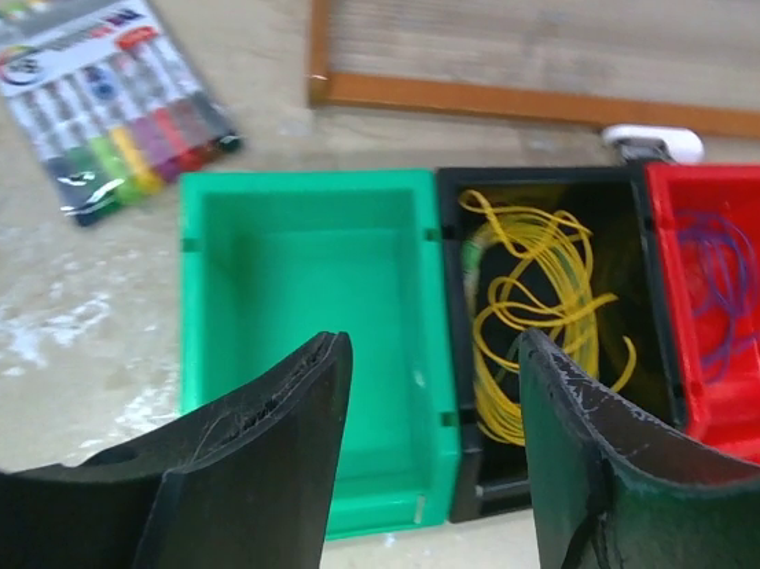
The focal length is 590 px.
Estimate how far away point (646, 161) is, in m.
0.402
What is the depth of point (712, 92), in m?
0.452
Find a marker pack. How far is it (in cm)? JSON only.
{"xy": [99, 90], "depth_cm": 34.1}
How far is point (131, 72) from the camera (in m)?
0.347
